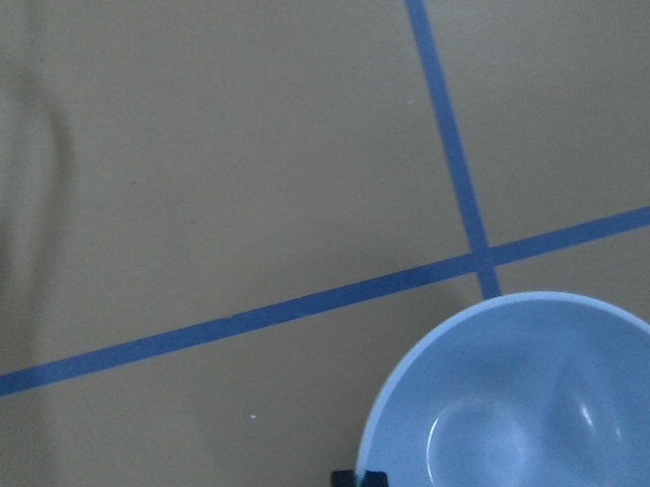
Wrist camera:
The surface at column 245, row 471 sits 9.0 in from the camera.
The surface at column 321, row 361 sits 9.3 in from the camera.
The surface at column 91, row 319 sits 9.1 in from the camera.
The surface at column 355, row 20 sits 10.1 in from the camera.
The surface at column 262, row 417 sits 9.2 in from the camera.
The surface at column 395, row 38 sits 10.2 in from the camera.
